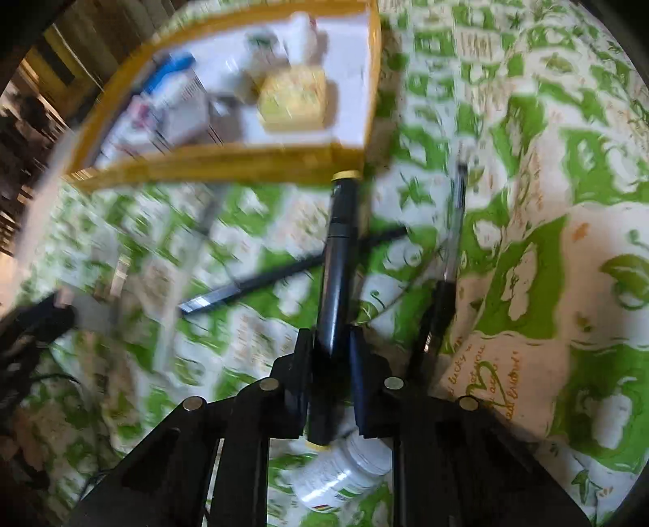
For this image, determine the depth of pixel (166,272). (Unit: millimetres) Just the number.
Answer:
146
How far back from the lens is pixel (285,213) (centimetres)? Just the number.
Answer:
14.3
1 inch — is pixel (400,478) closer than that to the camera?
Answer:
No.
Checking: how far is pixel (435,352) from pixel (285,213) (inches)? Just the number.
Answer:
4.5
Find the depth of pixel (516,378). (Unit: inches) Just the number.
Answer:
2.1
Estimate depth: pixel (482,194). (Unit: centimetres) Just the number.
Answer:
11.4
